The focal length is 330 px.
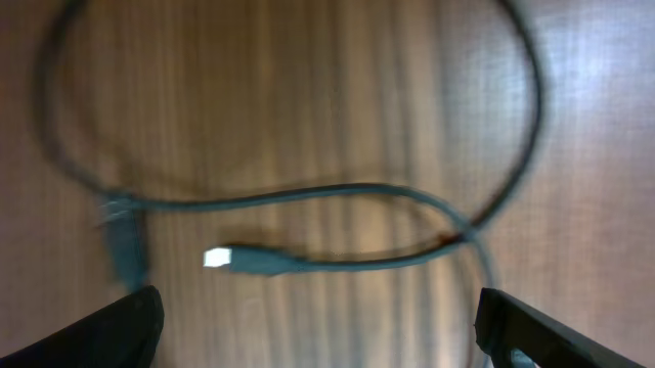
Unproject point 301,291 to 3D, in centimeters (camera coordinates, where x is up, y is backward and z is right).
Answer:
(-4.6, -14.0, -1.0)

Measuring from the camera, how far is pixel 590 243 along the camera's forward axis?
0.13 metres

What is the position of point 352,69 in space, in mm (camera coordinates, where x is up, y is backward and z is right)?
(47, -136, 12)

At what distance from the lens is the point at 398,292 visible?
0.14 metres

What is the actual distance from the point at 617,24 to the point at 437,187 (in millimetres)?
96

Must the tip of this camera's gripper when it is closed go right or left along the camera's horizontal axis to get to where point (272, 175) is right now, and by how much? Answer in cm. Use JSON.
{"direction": "left", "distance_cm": 2.1}

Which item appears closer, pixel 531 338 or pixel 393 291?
pixel 531 338

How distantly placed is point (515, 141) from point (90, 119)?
0.586 ft

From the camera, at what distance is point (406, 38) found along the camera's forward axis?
0.440ft

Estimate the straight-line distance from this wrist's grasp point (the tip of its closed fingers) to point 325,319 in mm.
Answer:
51

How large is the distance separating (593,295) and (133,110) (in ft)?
0.68

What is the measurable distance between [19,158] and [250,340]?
12.8 cm

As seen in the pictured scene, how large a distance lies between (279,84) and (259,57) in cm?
1.4

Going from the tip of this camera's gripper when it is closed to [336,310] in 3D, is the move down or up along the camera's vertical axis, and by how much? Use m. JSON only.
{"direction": "down", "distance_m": 0.019}

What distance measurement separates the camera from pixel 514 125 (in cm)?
13.4

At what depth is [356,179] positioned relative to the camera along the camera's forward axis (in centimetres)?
13.7

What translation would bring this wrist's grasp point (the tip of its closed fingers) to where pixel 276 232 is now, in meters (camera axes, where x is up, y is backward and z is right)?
(0.014, -0.045, -0.020)

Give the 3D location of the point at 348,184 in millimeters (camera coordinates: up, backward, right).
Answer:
(-1, -138, 10)

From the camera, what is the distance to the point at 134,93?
14.0 centimetres

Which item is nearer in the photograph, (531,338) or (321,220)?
(531,338)

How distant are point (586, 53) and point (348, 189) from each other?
11.0cm

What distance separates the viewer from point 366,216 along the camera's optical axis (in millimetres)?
138

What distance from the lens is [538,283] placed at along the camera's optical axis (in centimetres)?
13.6

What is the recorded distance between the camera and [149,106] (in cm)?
14.0
